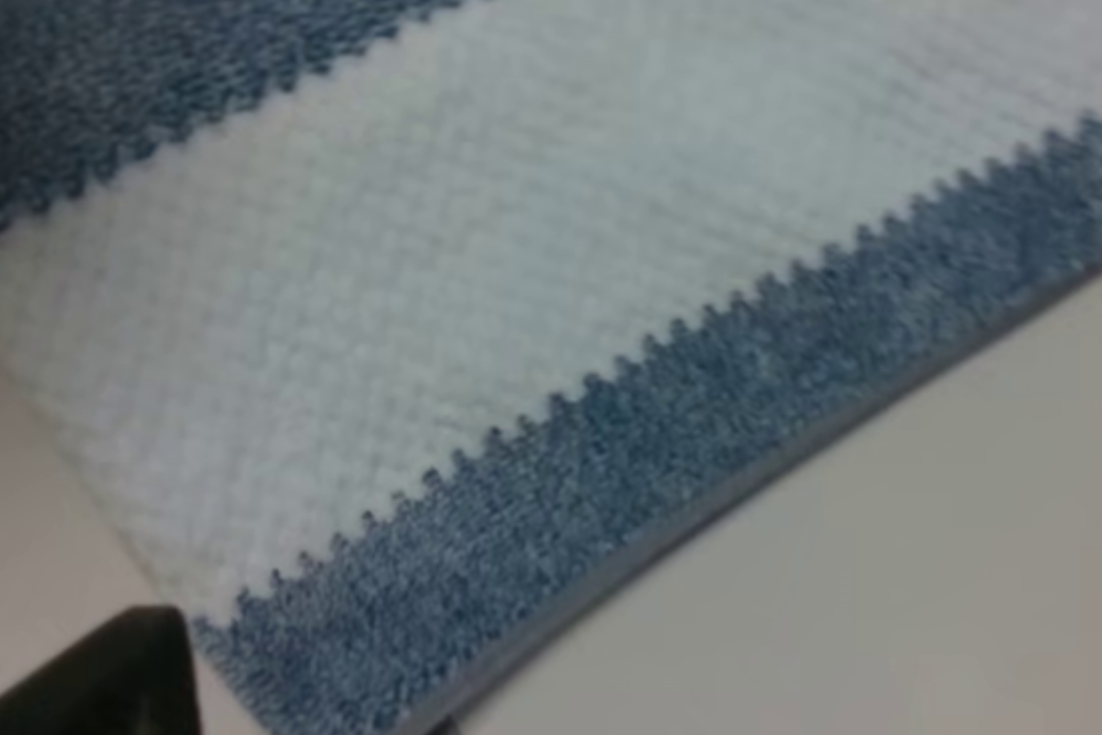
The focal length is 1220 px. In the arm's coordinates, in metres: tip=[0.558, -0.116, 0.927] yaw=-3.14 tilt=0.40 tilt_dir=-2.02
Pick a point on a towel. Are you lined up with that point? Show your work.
Towel: pixel (459, 231)
Where the gripper would land: (493, 470)
Offset right in the picture ≈ -0.008 m
Offset up in the picture ≈ 0.055 m
Picture right, in the arm's axes = (cos(yaw), sin(yaw)) = (cos(-3.14), sin(-3.14)) = (-1.000, -0.002)
Picture up, in the arm's axes = (-sin(yaw), cos(yaw)) = (0.002, -1.000)
Move = offset right * picture right + offset up * picture up = -0.008 * (-1.000, -0.002) + 0.055 * (0.002, -1.000) = (0.008, -0.055) m
Goal = tip + move = (0.558, -0.116) + (0.008, -0.055) = (0.566, -0.171) m
Distance to move = sqrt(0.008^2 + (-0.055)^2) = 0.056 m
Lined up (within 0.02 m)? 0.056 >= 0.02, so no
